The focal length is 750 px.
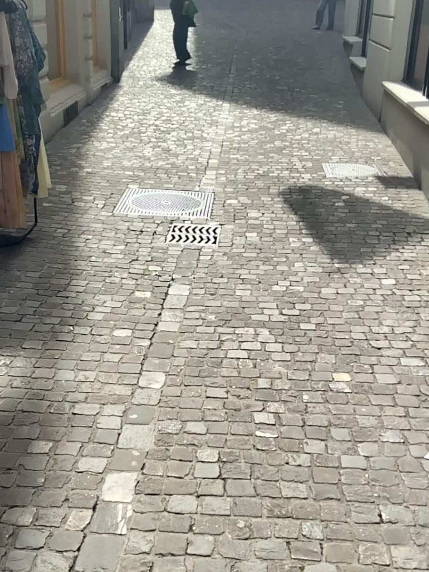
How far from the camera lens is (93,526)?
7.74 ft

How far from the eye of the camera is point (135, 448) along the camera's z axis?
281 centimetres

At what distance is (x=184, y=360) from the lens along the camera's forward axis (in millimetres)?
3536

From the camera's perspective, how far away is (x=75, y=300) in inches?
165

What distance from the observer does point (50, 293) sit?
4.29 metres

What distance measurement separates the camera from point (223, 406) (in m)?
3.13

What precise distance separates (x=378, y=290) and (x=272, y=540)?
2.51m

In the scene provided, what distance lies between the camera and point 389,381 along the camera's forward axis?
339 centimetres

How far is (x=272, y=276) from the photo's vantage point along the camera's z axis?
15.5ft

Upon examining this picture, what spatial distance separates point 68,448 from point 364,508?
1.11m

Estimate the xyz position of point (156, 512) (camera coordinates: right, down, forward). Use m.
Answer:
(-0.19, 0.75, 2.44)

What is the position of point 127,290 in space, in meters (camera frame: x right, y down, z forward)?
(-0.50, 0.03, 4.39)

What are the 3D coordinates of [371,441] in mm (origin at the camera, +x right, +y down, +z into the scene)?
(615, 610, 2899)

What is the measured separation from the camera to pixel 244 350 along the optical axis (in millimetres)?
3673
